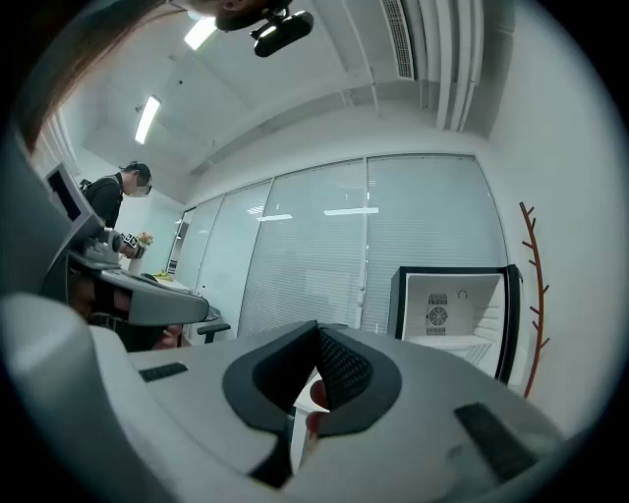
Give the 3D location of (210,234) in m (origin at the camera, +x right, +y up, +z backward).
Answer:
(-1.602, 0.215, -1.998)

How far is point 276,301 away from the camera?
1189mm

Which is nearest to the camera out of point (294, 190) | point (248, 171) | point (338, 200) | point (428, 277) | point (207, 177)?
point (428, 277)

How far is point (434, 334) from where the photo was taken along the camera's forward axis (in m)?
0.485

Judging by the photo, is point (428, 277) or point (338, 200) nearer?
point (428, 277)

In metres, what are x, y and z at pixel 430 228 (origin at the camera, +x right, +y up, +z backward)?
(0.807, 0.138, -0.873)

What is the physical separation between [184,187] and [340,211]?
4319 millimetres

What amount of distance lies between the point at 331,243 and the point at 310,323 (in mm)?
1058

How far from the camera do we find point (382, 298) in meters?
0.881

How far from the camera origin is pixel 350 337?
77mm

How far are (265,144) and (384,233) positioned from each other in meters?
2.354

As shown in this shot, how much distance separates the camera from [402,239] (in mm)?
938

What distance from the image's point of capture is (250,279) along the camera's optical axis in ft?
4.522

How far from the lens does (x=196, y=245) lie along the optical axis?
213.5cm

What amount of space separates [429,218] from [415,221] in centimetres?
11.4

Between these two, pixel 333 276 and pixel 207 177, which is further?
pixel 207 177

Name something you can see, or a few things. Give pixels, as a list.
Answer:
- fridge (458, 307)

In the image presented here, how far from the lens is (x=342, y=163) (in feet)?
4.444
